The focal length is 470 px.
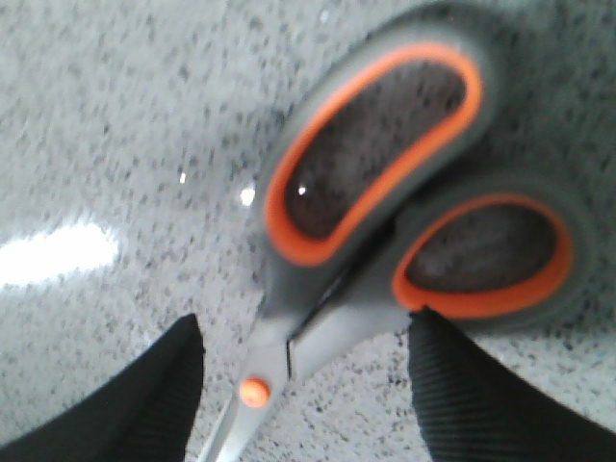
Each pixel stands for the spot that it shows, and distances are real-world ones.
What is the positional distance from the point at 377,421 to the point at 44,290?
0.452ft

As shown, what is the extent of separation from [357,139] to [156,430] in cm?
8.4

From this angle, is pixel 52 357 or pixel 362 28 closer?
pixel 362 28

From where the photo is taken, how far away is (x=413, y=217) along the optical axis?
0.121 m

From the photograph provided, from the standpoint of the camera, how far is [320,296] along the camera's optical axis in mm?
141

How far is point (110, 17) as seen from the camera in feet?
0.444

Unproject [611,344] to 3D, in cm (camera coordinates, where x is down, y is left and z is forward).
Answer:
(3.2, -7.8, 12.2)

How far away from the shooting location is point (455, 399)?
0.247 ft

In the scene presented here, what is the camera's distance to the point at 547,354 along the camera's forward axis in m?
0.129

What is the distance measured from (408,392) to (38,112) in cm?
14.3

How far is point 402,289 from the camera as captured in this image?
13.1 centimetres

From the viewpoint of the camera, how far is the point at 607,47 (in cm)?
9.8

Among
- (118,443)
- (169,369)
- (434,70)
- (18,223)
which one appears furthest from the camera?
(18,223)

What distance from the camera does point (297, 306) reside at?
14.3 cm

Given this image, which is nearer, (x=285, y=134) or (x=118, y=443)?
(x=118, y=443)

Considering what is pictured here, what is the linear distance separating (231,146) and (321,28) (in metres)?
0.042

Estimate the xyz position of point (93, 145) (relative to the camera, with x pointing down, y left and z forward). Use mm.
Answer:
(-24, 68, 155)

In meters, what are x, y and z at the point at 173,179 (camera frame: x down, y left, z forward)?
(-0.013, 0.041, 0.148)

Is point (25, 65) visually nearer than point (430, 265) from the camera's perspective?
No

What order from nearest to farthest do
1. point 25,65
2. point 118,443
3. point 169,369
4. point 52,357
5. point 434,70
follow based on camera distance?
point 118,443
point 169,369
point 434,70
point 25,65
point 52,357

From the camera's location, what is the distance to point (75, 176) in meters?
0.162

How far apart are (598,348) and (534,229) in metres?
0.037
